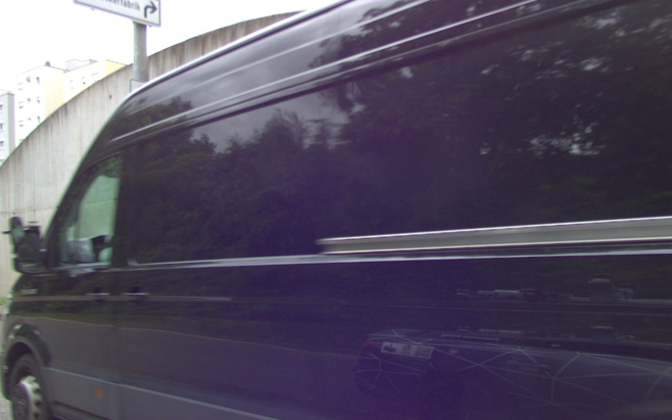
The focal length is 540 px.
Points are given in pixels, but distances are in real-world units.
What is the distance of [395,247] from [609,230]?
71 centimetres

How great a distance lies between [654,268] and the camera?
1.47m

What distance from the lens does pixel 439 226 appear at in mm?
1884

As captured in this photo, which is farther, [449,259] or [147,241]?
[147,241]

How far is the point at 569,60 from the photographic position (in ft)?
5.35

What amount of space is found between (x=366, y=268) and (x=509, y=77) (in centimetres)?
80

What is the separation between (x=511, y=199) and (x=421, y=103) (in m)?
0.50

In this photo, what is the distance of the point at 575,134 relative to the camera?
1676 millimetres

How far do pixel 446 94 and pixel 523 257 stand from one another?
61cm

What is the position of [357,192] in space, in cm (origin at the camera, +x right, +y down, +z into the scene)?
(9, -7, 215)

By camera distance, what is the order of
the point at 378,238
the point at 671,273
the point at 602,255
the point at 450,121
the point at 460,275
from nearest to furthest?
the point at 671,273 → the point at 602,255 → the point at 460,275 → the point at 450,121 → the point at 378,238

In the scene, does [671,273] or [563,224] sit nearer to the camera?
[671,273]

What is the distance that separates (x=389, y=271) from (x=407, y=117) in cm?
60

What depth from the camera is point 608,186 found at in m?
1.57

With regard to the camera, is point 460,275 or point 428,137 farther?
point 428,137

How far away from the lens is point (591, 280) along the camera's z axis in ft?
4.98

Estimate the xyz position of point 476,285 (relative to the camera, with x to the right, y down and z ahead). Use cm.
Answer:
(46, 24, 178)

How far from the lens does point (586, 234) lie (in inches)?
63.6

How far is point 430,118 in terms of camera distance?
202cm

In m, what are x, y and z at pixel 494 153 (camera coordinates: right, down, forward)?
(0.53, -0.18, 1.87)

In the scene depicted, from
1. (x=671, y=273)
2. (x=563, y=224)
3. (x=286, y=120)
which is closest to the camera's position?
(x=671, y=273)

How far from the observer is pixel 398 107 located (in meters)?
2.05

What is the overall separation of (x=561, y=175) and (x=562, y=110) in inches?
7.6
